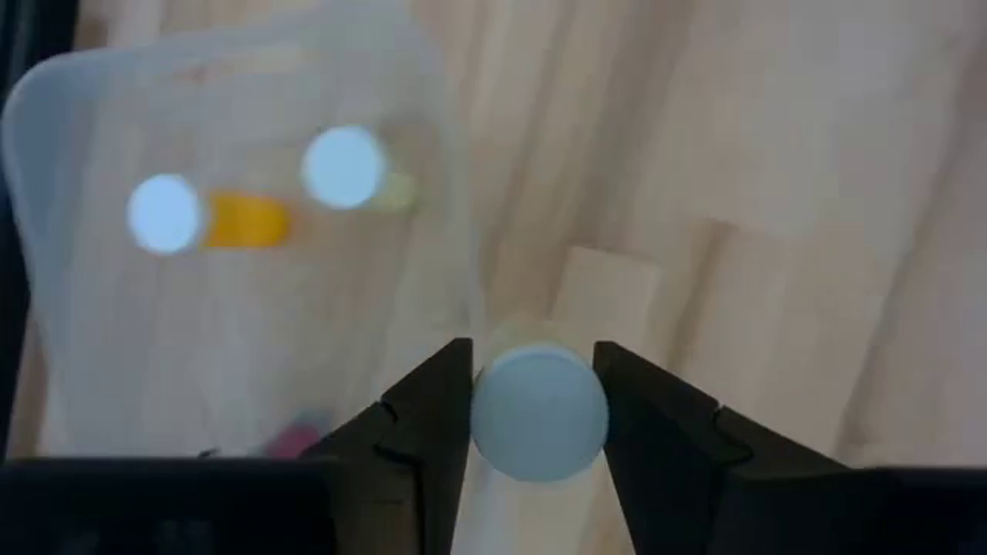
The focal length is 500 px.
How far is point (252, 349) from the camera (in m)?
0.237
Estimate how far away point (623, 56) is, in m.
0.215
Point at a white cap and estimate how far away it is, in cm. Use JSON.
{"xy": [537, 415], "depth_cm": 9.7}
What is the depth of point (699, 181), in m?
0.216
